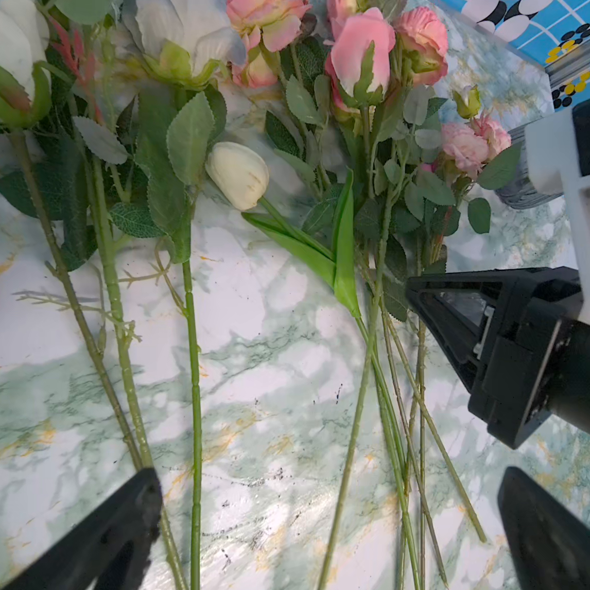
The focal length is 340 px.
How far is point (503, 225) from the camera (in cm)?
48.9
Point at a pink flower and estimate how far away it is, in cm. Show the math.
Position in the image: (421, 29)
Opposite edges: (405, 52), (447, 38)
Size in the image = √((447 − 405)² + (52 − 38)²) = 44 px
Real size ≈ 3.4 cm
Distance from the camera = focal length × real size / size in the image = 340 × 3.4 / 44 = 26.3 cm
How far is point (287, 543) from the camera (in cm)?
25.5
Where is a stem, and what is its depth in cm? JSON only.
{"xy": [188, 275], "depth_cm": 23.1}
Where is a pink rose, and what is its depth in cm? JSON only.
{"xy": [466, 146], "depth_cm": 35.3}
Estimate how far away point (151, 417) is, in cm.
21.6
